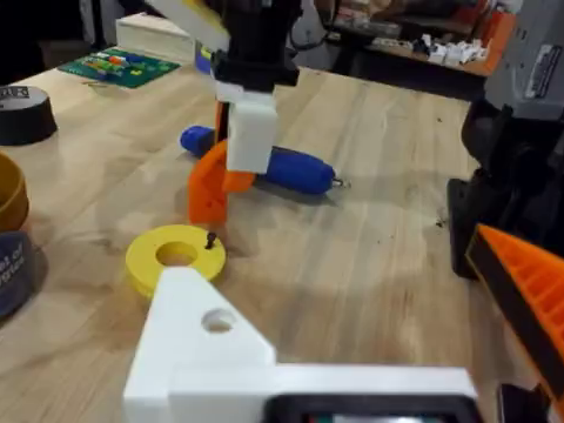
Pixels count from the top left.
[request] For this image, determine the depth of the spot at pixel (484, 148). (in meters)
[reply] 0.408 m
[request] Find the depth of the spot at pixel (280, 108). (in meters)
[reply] 0.746 m
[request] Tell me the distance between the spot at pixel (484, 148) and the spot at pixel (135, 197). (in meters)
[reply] 0.364 m
